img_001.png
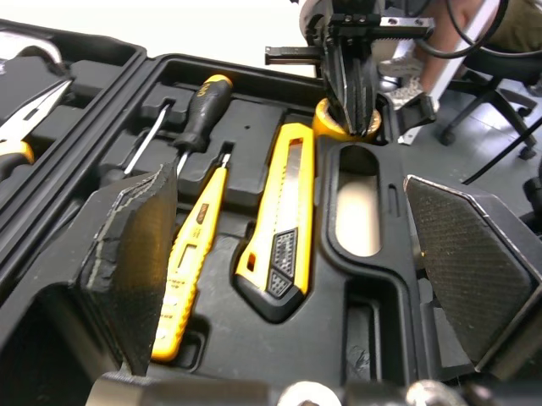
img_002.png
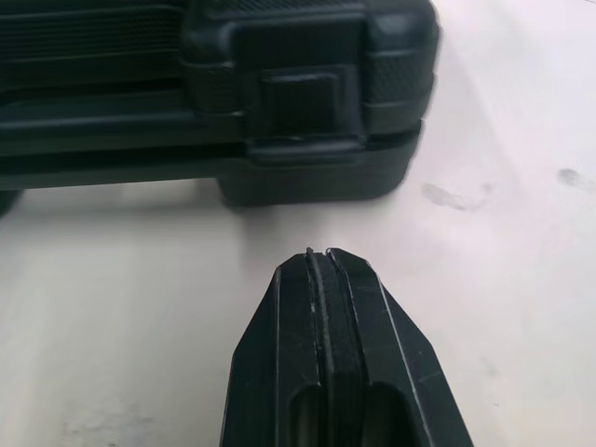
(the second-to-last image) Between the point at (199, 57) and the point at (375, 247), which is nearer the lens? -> The point at (375, 247)
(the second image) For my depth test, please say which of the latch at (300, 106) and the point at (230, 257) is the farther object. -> The point at (230, 257)
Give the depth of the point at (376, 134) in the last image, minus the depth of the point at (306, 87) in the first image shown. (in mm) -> -166 mm
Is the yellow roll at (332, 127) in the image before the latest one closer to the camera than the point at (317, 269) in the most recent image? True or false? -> False
